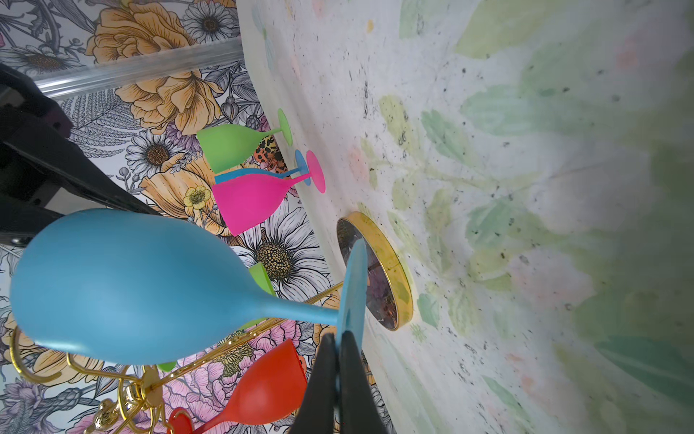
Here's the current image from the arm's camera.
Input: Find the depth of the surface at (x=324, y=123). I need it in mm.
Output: About 324 millimetres
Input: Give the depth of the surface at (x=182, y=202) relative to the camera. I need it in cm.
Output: About 63.3 centimetres
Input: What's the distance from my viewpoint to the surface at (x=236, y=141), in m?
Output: About 0.471 metres
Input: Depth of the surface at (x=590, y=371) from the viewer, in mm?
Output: About 124 millimetres
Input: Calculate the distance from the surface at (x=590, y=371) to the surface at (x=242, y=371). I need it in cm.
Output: About 67.8 centimetres
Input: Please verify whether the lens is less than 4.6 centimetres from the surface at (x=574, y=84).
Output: No
